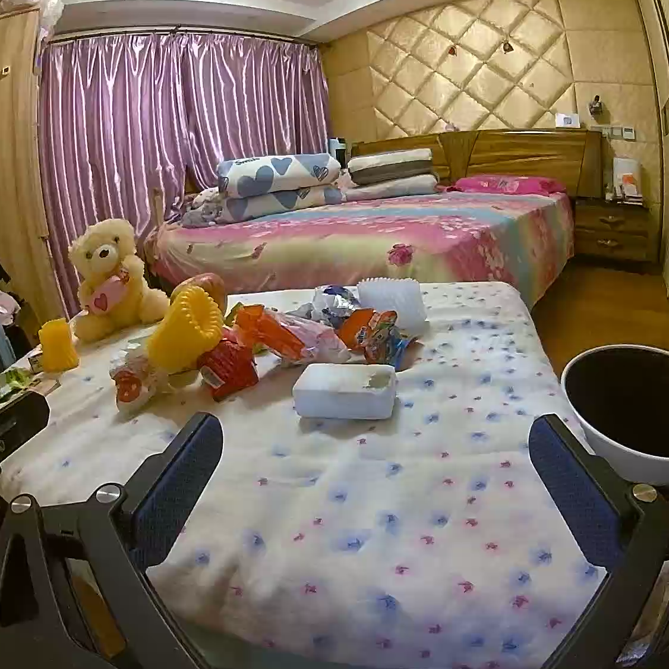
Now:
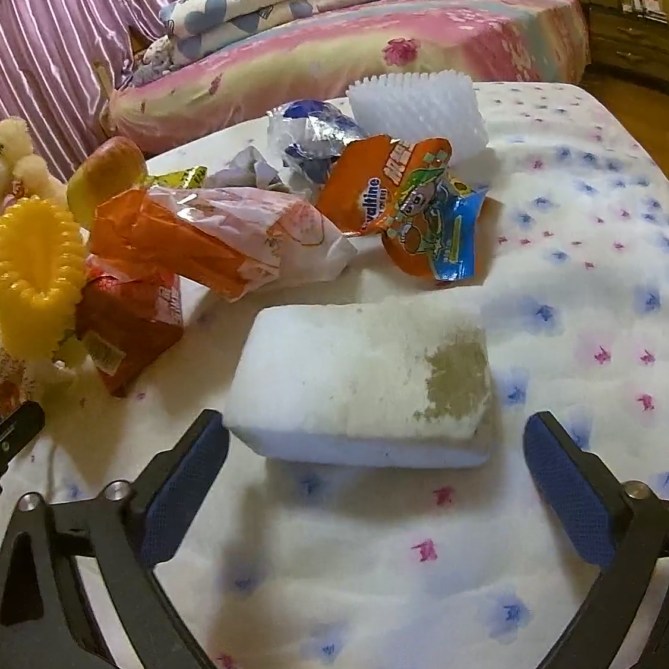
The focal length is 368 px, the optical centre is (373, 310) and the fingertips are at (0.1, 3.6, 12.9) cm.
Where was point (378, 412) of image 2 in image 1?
[351, 386]
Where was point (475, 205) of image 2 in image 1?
[406, 342]
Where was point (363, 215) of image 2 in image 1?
[356, 342]
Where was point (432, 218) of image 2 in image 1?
[386, 347]
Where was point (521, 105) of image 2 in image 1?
[459, 297]
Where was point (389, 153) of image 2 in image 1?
[371, 316]
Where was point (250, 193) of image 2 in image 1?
[310, 321]
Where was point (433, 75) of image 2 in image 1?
[402, 281]
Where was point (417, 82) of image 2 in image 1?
[392, 284]
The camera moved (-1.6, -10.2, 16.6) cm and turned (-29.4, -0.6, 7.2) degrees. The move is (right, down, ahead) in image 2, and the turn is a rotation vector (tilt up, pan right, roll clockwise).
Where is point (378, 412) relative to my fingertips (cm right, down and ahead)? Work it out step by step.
Same point in image 1: (351, 386)
Lens distortion: small
With the camera's turn undone = (351, 386) rotated by (29.4, 0.6, -7.2) degrees = (352, 195)
Shift in y = 195 − 412 = -217 px
Pixels from centre = 195 − 310 = -115 px
Depth = (focal length × move down − pixels from centre × move ahead) / shift = (368 × (-10.2) − (-115) × 16.6) / (-217) = (-3753.6 − (-1909)) / (-217) = -1844.6 / (-217) = 8.5 cm
Right of the camera = (x − centre x) × depth / focal length = (378 − 373) × 8.5 / 368 = 0.1 cm
Down from the camera = (y − centre y) × depth / focal length = (412 − 310) × 8.5 / 368 = 2.4 cm
From the fingertips = (right, down, depth) − fingertips = (0.1, 2.4, 8.5) − (0.1, 3.6, 12.9) = (0.0, -1.2, -4.4) cm
Between the fingers? no
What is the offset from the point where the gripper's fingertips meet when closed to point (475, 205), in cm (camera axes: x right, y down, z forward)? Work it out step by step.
Same point in image 1: (406, 342)
Lens distortion: too large to triangulate
Depth by eye ≈ 14.7 cm
Right of the camera ≈ 4.3 cm
Down from the camera ≈ -4.5 cm
From the fingertips = (right, down, depth) − fingertips = (4.3, -4.5, 14.7) − (0.1, 3.6, 12.9) = (4.2, -8.1, 1.8) cm
Between the fingers? no
